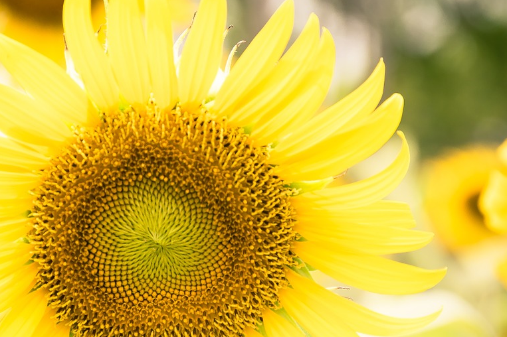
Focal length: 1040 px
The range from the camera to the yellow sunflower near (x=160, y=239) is 0.329 meters.
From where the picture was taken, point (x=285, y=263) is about 0.330 meters away.
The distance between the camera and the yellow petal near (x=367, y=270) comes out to 0.310 meters.
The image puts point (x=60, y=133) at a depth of 0.310 meters.
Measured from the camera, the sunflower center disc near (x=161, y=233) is 0.330 meters away.
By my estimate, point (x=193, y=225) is 0.333 meters from the camera.
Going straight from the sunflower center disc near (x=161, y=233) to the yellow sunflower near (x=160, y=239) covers 0.002 meters.
